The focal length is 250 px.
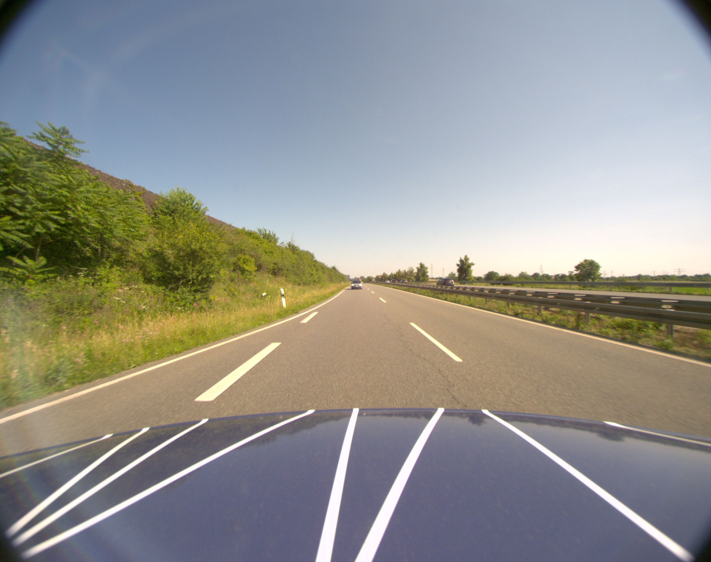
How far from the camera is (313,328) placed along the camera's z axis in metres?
8.80

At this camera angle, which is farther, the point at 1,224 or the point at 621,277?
the point at 621,277

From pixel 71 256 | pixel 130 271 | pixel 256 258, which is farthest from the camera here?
pixel 256 258

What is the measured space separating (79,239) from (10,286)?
202 cm

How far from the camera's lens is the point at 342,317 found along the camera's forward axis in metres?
11.1

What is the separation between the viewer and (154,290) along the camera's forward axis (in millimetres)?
11072

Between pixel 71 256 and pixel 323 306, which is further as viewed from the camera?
pixel 323 306

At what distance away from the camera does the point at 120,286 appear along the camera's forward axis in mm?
10117

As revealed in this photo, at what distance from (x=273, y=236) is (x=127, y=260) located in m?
20.2

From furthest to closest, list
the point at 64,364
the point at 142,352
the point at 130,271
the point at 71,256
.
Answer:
the point at 130,271 > the point at 71,256 > the point at 142,352 > the point at 64,364

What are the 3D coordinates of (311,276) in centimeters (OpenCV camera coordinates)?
(-645, -72, 3598)

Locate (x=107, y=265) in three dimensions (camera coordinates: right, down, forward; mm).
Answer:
(-9427, -569, 9560)

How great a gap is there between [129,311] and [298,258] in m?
23.3

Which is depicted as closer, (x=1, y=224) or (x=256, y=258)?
(x=1, y=224)

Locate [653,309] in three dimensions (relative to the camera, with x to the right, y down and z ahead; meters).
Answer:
(8.22, 0.79, 6.91)

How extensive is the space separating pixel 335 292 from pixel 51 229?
23.4 metres

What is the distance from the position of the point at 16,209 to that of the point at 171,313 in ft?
16.1

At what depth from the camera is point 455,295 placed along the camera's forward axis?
19.4 meters

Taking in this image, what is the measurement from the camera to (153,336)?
6.59m

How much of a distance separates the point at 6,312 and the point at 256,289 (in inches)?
455

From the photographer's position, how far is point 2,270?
7.34 metres

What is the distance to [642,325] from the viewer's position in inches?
227

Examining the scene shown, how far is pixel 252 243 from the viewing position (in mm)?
21562
